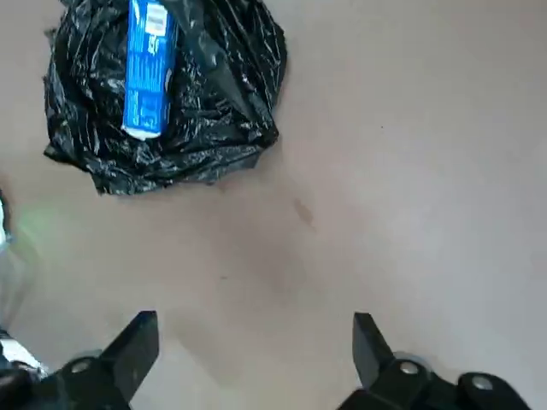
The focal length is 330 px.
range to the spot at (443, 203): 0.568 meters
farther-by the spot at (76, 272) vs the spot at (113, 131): 0.118 meters
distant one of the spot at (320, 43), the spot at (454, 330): the spot at (454, 330)
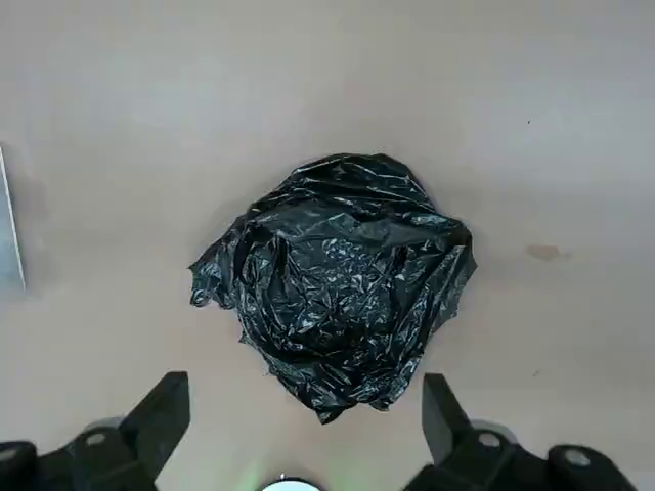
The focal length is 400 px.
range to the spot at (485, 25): 0.515 meters
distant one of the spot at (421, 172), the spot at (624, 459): the spot at (624, 459)
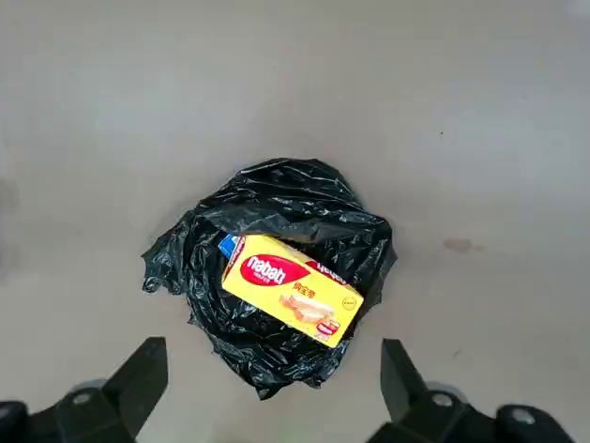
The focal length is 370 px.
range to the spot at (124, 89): 0.569 meters
